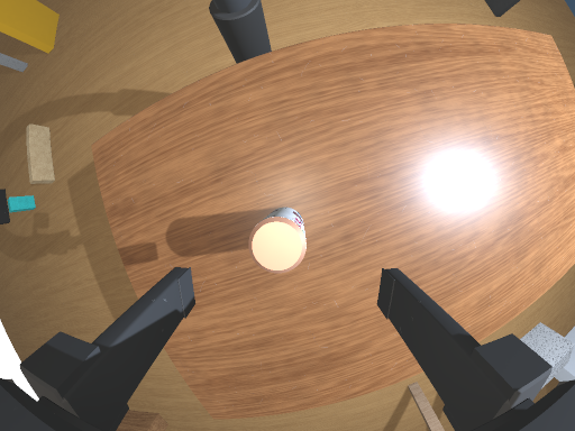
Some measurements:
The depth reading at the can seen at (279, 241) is 21.6 cm.
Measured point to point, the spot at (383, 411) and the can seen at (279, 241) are 186.7 cm apart.
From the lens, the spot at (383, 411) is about 126.6 cm away.
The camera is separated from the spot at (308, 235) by 35.0 cm.
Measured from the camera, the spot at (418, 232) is 34.2 cm away.
